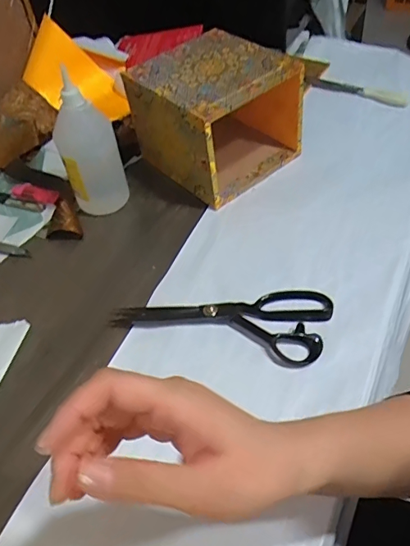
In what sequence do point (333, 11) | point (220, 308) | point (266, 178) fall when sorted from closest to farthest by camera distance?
1. point (220, 308)
2. point (266, 178)
3. point (333, 11)

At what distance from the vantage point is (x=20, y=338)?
1.803 ft

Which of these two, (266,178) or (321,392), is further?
(266,178)

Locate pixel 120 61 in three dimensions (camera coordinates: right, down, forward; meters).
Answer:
(-0.161, -0.407, 0.907)

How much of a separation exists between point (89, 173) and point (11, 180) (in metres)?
0.185

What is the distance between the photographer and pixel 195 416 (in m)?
0.242

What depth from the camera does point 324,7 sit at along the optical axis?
1.419m

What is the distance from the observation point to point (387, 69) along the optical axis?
868mm

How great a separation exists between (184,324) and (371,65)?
0.655 m

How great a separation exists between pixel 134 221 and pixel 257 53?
28.4 centimetres

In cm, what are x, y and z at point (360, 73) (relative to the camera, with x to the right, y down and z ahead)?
(31.0, -39.8, 92.9)

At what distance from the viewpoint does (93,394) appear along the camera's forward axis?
0.237 m

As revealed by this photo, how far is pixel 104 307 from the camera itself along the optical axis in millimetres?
568

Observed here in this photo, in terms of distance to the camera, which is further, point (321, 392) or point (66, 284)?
point (66, 284)

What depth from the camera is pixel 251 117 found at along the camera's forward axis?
28.24 inches

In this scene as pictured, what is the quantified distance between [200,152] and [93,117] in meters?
0.140

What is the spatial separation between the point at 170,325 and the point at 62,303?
0.453 ft

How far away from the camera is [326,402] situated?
46.8cm

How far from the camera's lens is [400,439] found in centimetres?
32.5

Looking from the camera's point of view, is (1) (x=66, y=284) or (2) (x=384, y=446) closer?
(2) (x=384, y=446)

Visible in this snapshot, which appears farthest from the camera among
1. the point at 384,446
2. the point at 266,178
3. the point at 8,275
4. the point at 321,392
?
the point at 266,178

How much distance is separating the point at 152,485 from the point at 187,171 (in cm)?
49.0

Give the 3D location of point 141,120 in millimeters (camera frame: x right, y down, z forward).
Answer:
(-91, -220, 678)
